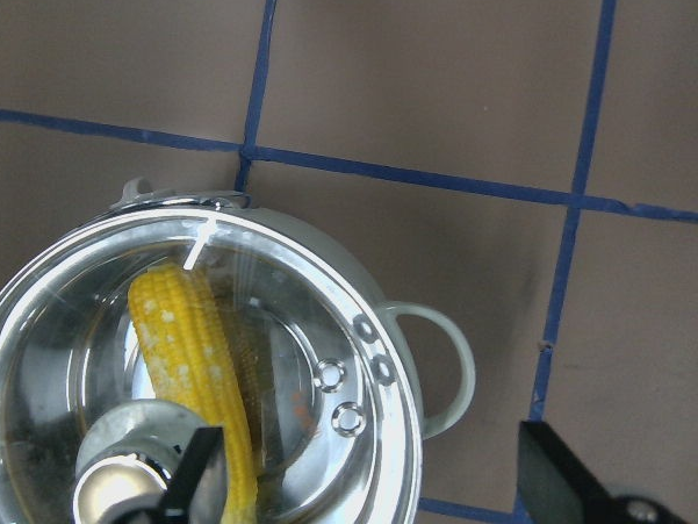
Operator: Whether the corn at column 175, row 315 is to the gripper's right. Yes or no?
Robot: no
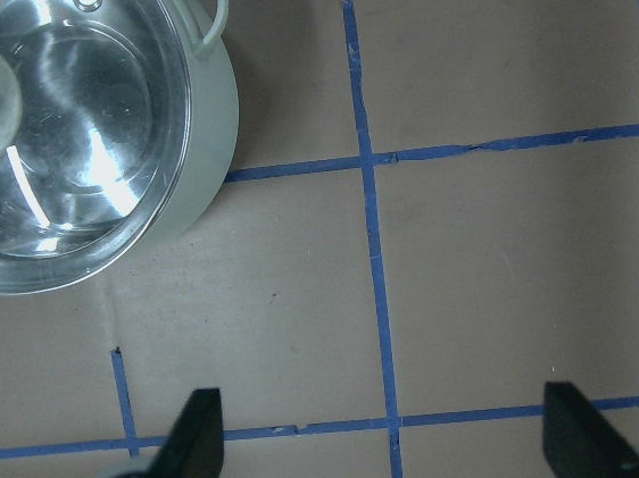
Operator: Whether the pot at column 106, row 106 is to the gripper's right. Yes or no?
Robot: no
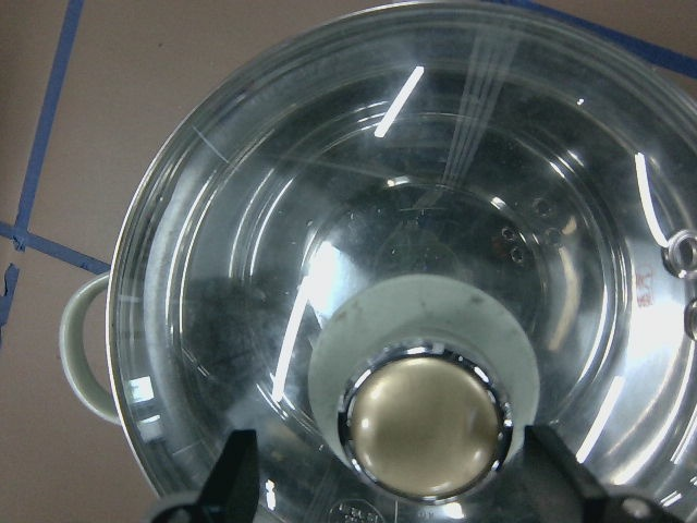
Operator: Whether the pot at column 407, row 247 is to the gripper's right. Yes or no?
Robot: yes
